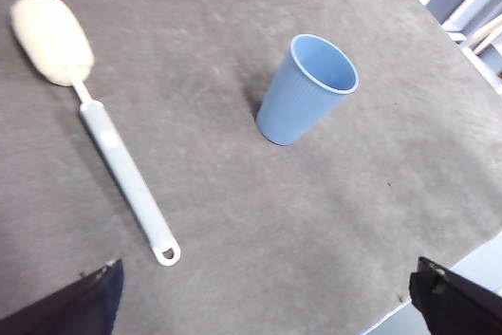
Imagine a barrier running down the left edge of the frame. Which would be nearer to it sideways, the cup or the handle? the handle
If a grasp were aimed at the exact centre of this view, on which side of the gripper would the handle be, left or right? left
